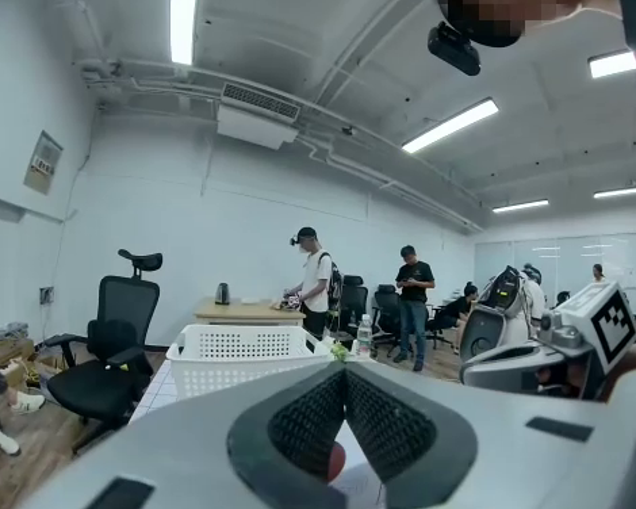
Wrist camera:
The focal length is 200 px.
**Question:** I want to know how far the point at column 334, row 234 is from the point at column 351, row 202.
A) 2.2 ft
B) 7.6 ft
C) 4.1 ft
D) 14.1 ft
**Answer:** A

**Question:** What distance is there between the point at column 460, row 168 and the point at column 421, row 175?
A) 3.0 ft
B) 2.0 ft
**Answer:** A

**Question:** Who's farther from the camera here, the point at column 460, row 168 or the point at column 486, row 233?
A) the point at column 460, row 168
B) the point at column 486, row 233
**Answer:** B

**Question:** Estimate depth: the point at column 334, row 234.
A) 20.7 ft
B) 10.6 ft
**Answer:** B

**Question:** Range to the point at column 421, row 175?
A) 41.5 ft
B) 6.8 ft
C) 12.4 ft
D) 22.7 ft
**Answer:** C

